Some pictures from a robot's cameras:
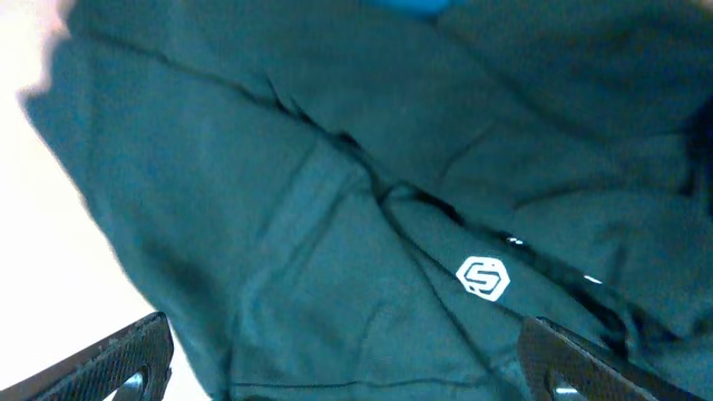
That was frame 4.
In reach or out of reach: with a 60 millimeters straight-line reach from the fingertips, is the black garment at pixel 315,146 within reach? nope
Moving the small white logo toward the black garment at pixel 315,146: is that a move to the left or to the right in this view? left
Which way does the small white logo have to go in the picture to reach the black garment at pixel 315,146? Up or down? up
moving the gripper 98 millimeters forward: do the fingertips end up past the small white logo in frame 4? yep
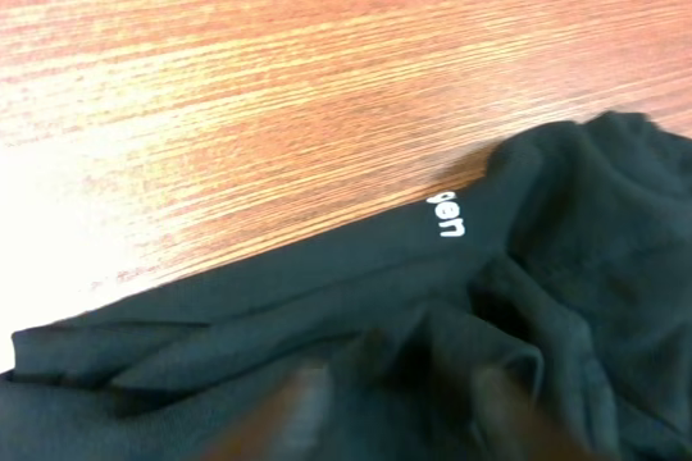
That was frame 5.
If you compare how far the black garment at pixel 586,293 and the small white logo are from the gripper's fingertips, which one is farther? black garment
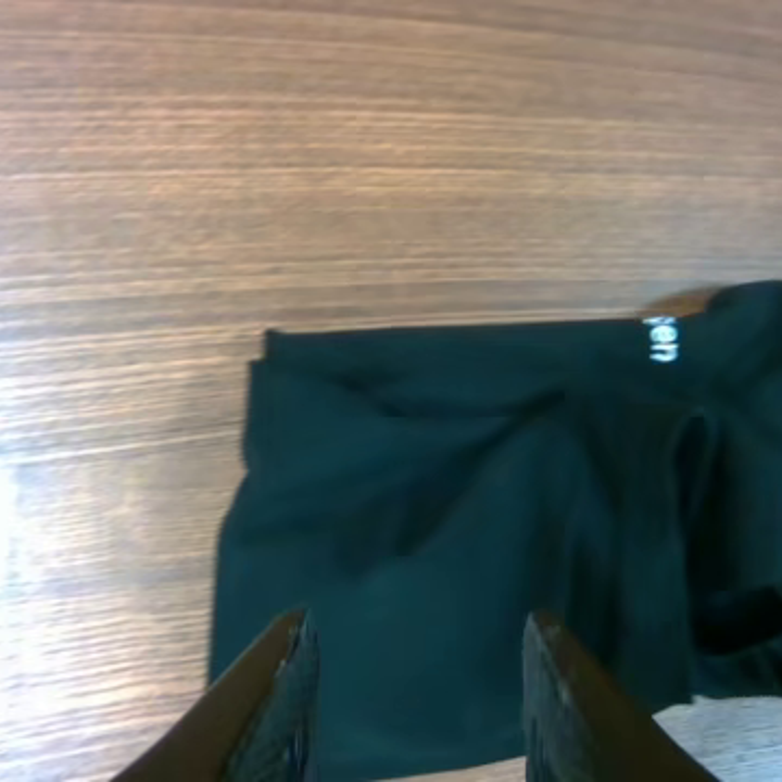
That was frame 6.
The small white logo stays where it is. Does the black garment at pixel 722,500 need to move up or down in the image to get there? up
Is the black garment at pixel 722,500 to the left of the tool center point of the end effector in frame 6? nope
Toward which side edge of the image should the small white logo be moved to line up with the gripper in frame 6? left
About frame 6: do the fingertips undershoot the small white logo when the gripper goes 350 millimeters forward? nope
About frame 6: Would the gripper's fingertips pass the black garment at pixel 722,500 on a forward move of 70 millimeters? nope
